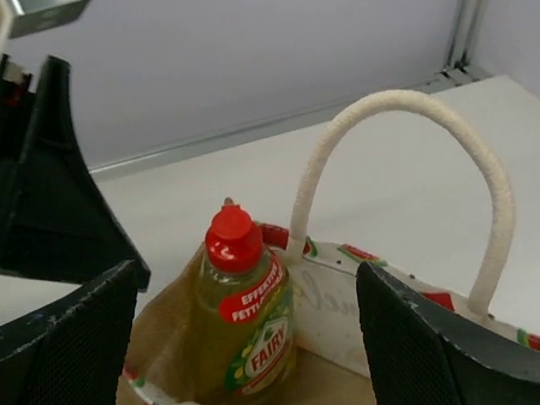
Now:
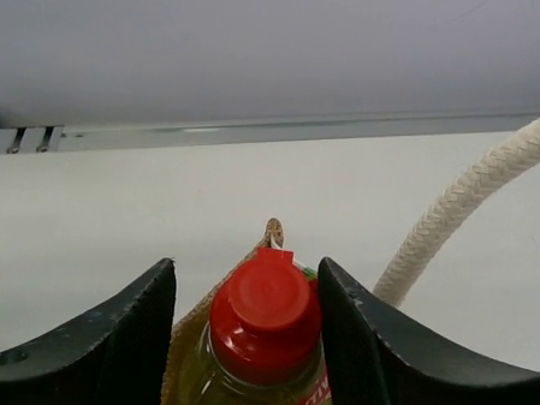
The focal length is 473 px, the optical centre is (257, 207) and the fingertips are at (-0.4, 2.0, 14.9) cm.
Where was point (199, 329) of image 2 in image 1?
[199, 264]
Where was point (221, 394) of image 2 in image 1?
[220, 286]
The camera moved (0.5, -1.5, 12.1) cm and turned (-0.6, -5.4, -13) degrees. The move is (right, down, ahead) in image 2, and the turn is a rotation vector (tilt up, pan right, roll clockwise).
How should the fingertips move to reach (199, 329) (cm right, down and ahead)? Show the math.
Same point in image 1: (199, 264)
Lens distortion: small
Without the rotation = (199, 264) rotated by (0.6, 5.4, 13) degrees = (233, 249)
Parallax in y = 249 - 329 = -80 px
Pixels from centre = 249 - 207 = 42 px
Depth = (focal length · move down - pixels from centre · move ahead) / parallax = (473 · (-1.5) - 42 · 12.1) / (-80) = (-709.5 - 508.2) / (-80) = -1217.7 / (-80) = 15.2 cm
Right of the camera = (x - centre x) · depth / focal length = (199 - 257) · 15.2 / 473 = -1.9 cm
Down from the camera = (y - centre y) · depth / focal length = (329 - 207) · 15.2 / 473 = 3.9 cm
Offset = (right, down, depth) - fingertips = (-1.9, 3.9, 15.2) - (-0.4, 2.0, 14.9) = (-1.5, 1.9, 0.3) cm
Between the fingers? maybe
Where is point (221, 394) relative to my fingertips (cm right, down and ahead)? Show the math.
Same point in image 1: (220, 286)
Lens distortion: small
Without the rotation = (220, 286) rotated by (0.6, 5.4, 13) degrees = (248, 275)
Parallax in y = 275 - 394 = -119 px
Pixels from centre = 275 - 207 = 68 px
Depth = (focal length · move down - pixels from centre · move ahead) / parallax = (473 · (-1.5) - 68 · 12.1) / (-119) = (-709.5 - 822.8) / (-119) = -1532.3 / (-119) = 12.9 cm
Right of the camera = (x - centre x) · depth / focal length = (221 - 257) · 12.9 / 473 = -1.0 cm
Down from the camera = (y - centre y) · depth / focal length = (394 - 207) · 12.9 / 473 = 5.1 cm
Offset = (right, down, depth) - fingertips = (-1.0, 5.1, 12.9) - (-0.4, 2.0, 14.9) = (-0.6, 3.1, -2.0) cm
Between the fingers? maybe
